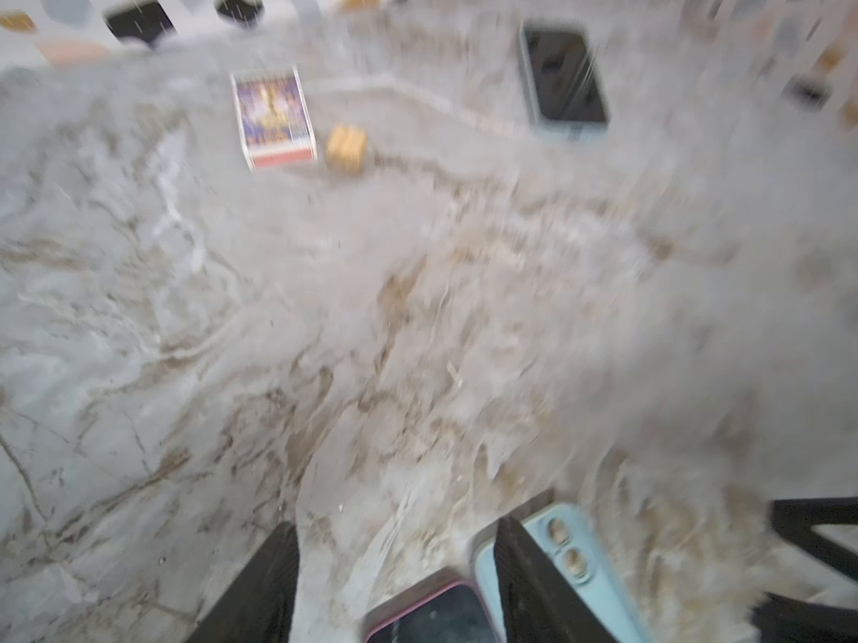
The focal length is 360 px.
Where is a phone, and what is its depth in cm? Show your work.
Pixel: (557, 65)
Edge pixels: (525, 86), (597, 71)
Apparent size = √((597 - 525)² + (86 - 71)²) = 74 px
Physical size ≈ 7.8 cm
Distance from the camera = focal length · physical size / apparent size = 360 · 7.8 / 74 = 37.9 cm
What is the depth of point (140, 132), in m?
0.32
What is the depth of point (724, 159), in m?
0.35
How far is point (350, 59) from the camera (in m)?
0.37
